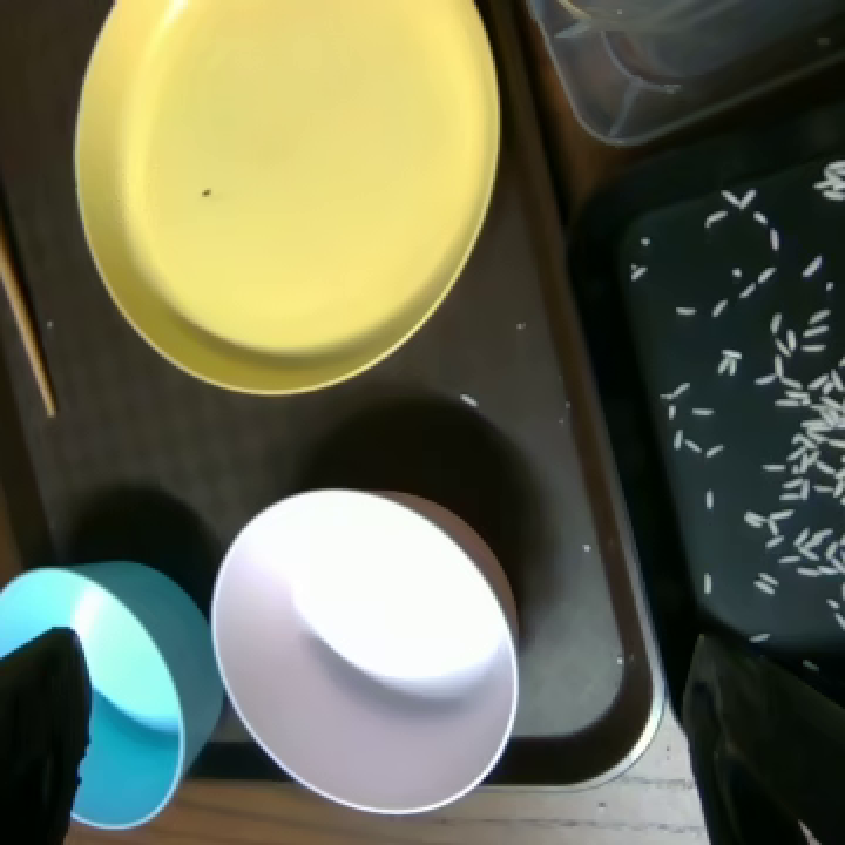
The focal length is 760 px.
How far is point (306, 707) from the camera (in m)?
0.304
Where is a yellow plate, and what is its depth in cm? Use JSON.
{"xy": [287, 118], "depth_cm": 30.0}
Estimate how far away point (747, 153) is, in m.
0.234
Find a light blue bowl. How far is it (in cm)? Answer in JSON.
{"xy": [132, 613], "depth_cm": 31.0}
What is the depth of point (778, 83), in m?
0.230
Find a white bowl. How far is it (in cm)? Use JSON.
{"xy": [362, 597], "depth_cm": 31.2}
